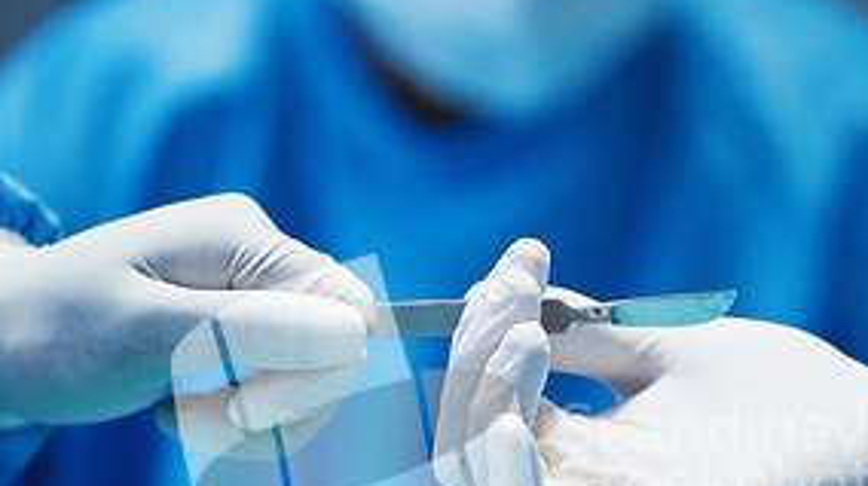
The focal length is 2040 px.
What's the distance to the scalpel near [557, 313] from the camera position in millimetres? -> The depth is 635 millimeters.
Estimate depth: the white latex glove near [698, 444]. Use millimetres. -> It's roughly 635 millimeters from the lens.
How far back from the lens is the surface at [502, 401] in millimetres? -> Approximately 600 millimeters.
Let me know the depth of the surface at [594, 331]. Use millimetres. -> About 643 millimeters from the camera.
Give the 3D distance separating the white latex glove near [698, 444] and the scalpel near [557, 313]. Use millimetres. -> About 60 millimeters.
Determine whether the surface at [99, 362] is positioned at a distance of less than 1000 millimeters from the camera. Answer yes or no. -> Yes.
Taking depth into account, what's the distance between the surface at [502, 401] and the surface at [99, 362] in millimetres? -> Close to 138 millimeters.
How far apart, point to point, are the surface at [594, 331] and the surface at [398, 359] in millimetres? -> Best guess: 65 millimeters.
